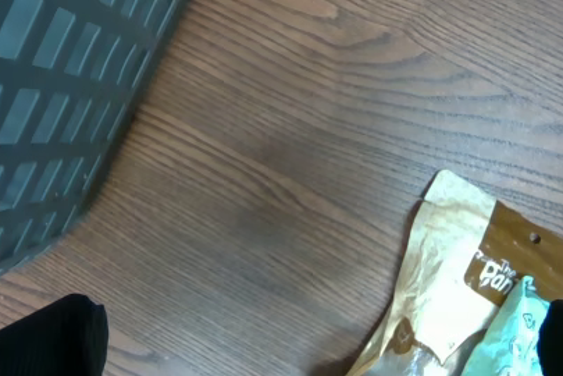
The fingertips would come level with the snack bag at [477, 247] after a forward move of 0.182 m.
I need to move sideways to line up with the snack bag at [477, 247], and the move is 0.111 m to the right.
